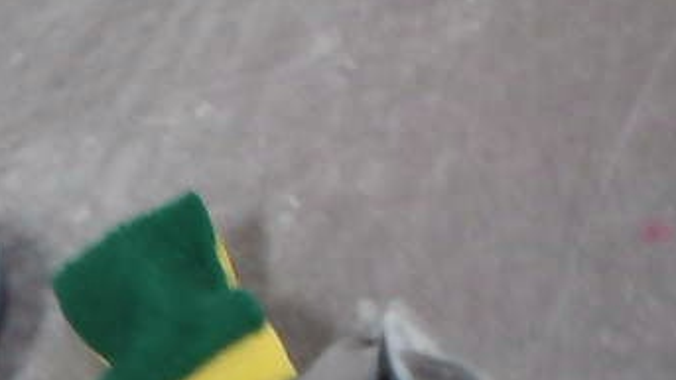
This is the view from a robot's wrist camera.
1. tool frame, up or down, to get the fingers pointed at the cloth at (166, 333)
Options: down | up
down
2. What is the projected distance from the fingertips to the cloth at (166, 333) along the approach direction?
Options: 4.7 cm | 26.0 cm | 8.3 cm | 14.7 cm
14.7 cm
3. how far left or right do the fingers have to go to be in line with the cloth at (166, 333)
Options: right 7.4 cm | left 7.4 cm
left 7.4 cm
